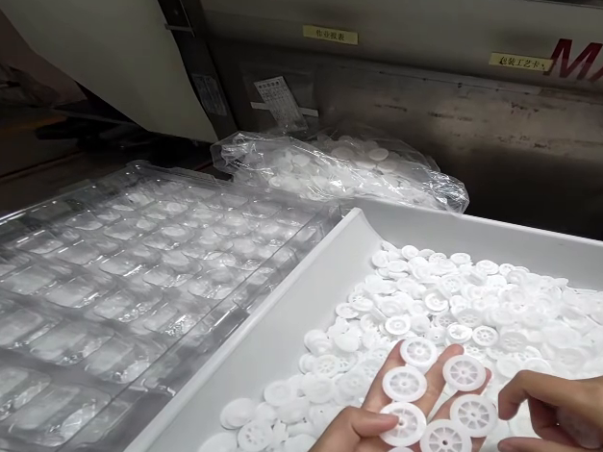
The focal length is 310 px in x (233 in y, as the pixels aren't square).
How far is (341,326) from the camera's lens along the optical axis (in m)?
0.326

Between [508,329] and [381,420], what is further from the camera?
[508,329]

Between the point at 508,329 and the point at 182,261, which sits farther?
the point at 182,261

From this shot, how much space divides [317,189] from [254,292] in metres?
0.195

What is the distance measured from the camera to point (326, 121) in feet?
1.803

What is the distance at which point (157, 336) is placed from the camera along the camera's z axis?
32.1 cm

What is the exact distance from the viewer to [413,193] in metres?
0.408

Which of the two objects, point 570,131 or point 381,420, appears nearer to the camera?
point 381,420

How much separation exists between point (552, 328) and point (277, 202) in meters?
0.425

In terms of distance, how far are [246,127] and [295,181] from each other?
0.745 ft

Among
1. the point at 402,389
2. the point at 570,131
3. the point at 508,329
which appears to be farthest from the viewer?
the point at 570,131

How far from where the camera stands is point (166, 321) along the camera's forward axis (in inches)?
13.07

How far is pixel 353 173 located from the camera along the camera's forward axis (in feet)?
1.379

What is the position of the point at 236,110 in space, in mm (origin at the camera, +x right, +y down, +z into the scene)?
(-95, -250, 623)

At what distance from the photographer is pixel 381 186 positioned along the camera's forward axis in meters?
0.406

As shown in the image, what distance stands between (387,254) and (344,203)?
11.1 cm

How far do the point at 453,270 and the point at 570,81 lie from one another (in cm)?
35.2

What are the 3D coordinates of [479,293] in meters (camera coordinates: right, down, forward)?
(0.204, 0.104, 0.316)

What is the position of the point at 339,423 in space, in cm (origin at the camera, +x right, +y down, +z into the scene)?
(1.6, 13.2, 14.2)

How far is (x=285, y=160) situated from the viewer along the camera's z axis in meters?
0.483

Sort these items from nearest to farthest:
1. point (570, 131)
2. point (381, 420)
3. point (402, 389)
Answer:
point (381, 420), point (402, 389), point (570, 131)

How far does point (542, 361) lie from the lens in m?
0.224

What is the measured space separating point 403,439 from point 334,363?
159 millimetres
